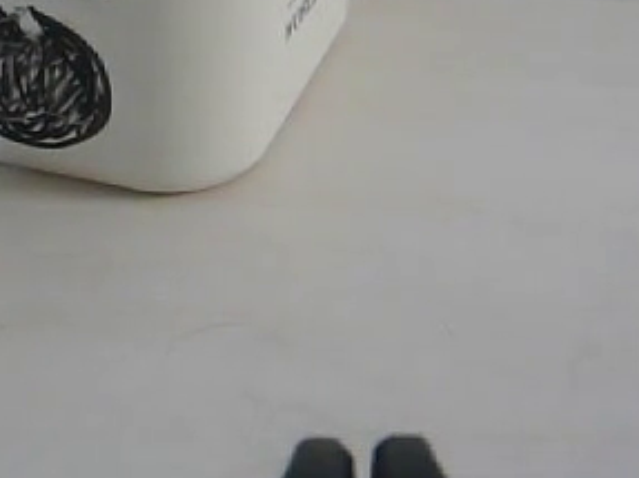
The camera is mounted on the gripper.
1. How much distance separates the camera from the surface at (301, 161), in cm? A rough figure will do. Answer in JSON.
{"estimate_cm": 50}
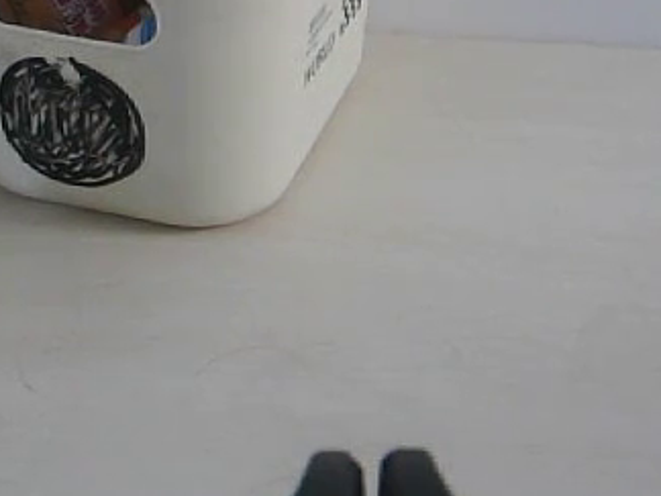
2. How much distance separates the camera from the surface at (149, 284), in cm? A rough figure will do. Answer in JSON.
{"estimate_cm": 43}
